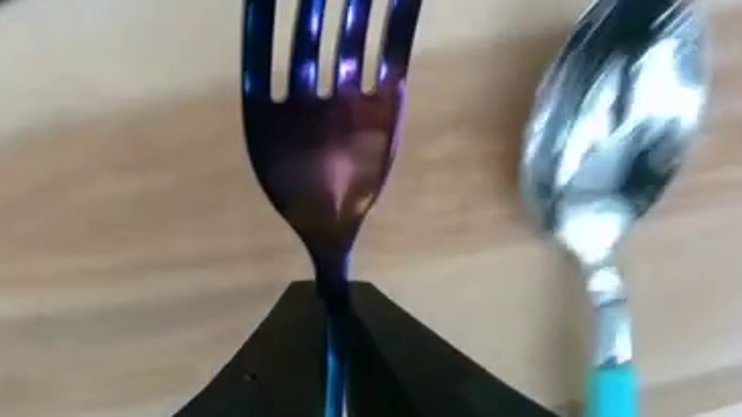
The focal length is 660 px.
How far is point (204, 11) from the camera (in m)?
0.134
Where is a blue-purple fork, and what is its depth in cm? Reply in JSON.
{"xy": [336, 155], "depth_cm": 10.4}
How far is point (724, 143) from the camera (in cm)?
15.9
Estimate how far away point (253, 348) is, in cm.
8.1
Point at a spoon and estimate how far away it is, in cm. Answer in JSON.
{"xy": [621, 94], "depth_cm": 13.4}
